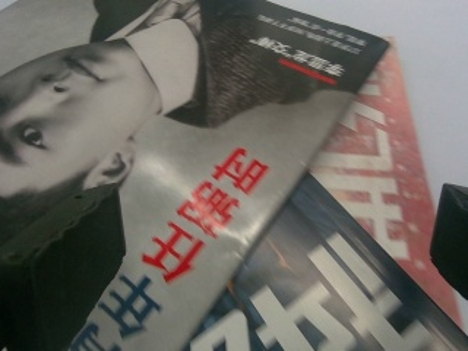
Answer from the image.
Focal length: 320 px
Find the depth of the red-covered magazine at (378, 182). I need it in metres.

0.131

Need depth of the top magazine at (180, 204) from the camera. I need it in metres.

0.123

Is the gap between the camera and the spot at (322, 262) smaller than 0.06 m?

No.

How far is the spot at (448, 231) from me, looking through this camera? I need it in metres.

0.075

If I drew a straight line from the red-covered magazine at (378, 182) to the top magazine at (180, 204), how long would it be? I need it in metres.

0.082

